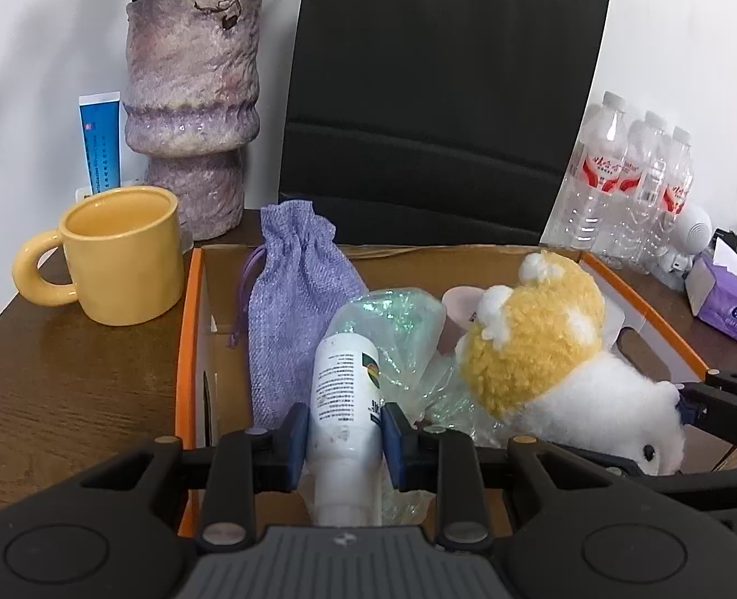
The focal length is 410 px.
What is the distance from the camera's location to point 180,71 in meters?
0.273

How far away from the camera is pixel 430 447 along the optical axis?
104 mm

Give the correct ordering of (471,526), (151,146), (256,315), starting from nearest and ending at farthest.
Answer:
(471,526), (256,315), (151,146)

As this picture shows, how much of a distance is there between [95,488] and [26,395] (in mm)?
218

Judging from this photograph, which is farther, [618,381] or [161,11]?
[161,11]

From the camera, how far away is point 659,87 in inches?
15.85

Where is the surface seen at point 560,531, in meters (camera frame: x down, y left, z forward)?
(0.038, -0.032, 0.055)

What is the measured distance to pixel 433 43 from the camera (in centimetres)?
28.0

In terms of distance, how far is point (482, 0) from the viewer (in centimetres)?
25.8

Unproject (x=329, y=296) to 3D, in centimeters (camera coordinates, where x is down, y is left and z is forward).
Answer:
(-0.2, 2.2, 23.1)

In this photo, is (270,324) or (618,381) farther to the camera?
(270,324)

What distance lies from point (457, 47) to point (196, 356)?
0.959 feet

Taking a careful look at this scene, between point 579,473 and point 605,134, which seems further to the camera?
point 605,134

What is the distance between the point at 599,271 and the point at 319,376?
0.947 ft

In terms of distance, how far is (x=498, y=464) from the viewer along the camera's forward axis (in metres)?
0.093

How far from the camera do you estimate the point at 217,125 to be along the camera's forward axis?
31.7 cm

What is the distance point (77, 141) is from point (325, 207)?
1.148 ft

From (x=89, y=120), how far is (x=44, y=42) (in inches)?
7.48

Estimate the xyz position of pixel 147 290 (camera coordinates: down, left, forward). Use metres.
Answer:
(-0.007, 0.159, 0.269)

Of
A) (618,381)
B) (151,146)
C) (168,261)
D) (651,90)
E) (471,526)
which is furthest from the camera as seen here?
(651,90)

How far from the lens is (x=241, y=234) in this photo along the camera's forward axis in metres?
0.409

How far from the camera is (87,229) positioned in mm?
271

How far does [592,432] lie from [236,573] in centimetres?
13.9
